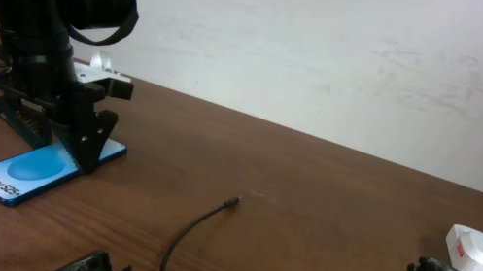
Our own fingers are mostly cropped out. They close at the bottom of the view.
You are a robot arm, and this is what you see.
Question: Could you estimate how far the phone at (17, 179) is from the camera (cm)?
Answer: 34.3 cm

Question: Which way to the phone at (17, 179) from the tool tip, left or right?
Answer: left

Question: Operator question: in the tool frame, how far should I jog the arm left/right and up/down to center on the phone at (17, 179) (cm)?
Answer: 27.4 cm to the left, then 9.7 cm down

